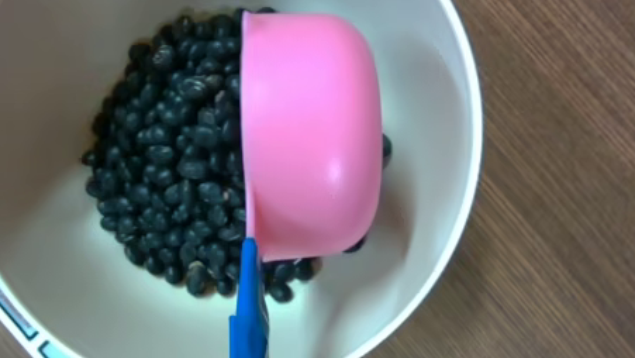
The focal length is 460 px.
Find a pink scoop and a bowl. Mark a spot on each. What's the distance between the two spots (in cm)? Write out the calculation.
Pink scoop: pixel (310, 96), depth ≈ 12.1 cm
Bowl: pixel (59, 26), depth ≈ 16.9 cm
Gap across the image ≈ 9.7 cm
Depth gap = 16.9 − 12.1 = 4.8 cm
Straight-line distance = √(gap across the image² + depth gap²) = √(9.7² + 4.8²) = 10.8 cm
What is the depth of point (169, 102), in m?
0.19
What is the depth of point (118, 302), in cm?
18.5
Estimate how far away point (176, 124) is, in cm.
18.7
